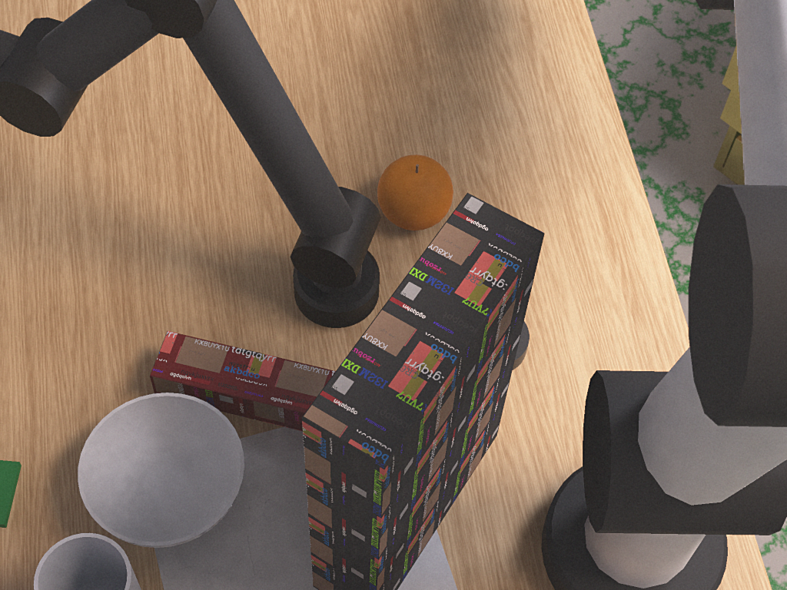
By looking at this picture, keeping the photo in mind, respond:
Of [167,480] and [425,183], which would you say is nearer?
[167,480]

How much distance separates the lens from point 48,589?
0.975 metres

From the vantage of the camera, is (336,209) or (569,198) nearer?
(336,209)

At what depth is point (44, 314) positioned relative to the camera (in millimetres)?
1163

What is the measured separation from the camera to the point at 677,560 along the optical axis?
3.191ft

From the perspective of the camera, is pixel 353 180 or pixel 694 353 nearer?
pixel 694 353

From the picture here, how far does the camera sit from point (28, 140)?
4.131ft

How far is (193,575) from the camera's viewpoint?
1046 mm

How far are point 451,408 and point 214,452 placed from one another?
0.970 ft

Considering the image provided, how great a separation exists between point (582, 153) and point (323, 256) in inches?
12.91

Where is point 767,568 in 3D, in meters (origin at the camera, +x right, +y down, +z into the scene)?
(0.561, 0.410, 1.980)

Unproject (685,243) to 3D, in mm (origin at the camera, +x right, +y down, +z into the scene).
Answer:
(503, -88, 2273)

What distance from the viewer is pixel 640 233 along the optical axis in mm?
1227

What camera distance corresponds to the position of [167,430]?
109.4cm

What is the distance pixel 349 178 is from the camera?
1.248 m

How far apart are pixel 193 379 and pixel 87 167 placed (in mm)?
274

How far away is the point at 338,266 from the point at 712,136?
4.848 ft
